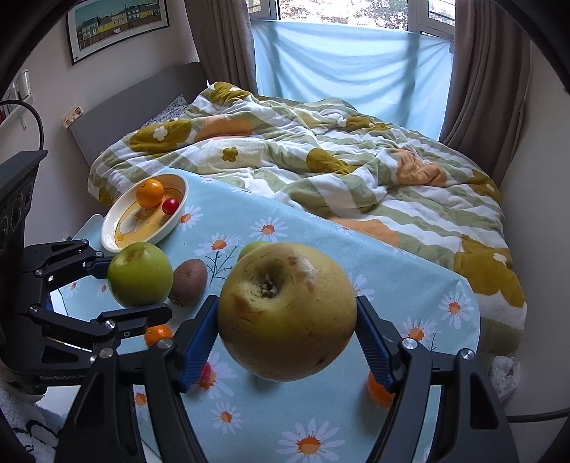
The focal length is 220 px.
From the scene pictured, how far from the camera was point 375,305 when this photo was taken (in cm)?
24.0

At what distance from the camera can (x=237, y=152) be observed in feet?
2.50

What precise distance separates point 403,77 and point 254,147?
1.03 meters

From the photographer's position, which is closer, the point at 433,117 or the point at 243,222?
the point at 243,222

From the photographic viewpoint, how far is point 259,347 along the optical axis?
7.8 centimetres

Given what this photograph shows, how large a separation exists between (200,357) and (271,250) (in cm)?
5.8

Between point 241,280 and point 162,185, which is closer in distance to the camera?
point 241,280

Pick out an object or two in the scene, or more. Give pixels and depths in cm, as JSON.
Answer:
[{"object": "bed", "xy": [321, 160], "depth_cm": 67.3}]

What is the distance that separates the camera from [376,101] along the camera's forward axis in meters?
1.08

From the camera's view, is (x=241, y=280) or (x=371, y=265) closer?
(x=241, y=280)

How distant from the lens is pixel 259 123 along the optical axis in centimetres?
85.7

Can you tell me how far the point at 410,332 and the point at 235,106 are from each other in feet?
3.51

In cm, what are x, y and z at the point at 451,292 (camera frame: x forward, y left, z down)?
(23.3, -23.0, 6.8)

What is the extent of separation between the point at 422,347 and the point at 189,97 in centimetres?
181.5

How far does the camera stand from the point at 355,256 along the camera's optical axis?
0.28 m

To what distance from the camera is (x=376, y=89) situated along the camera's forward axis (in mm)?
1026

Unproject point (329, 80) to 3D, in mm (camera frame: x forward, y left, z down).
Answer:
(1122, -289, -1073)

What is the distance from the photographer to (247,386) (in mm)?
194
